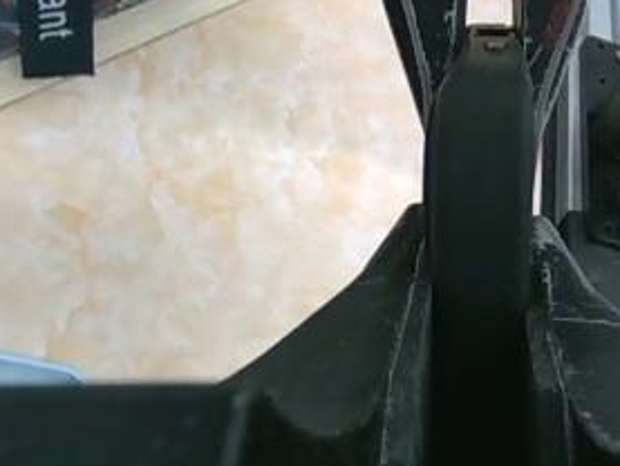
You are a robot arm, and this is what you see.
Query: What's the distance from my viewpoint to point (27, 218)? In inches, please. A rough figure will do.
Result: That's 19 inches.
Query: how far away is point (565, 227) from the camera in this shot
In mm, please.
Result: It's roughly 577 millimeters from the lens.
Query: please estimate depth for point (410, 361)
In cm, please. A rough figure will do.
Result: I'd say 9 centimeters.
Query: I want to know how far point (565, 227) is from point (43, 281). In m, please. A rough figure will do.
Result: Best guess: 0.32 meters.
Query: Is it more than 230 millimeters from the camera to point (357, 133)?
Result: yes
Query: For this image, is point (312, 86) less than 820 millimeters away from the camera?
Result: yes
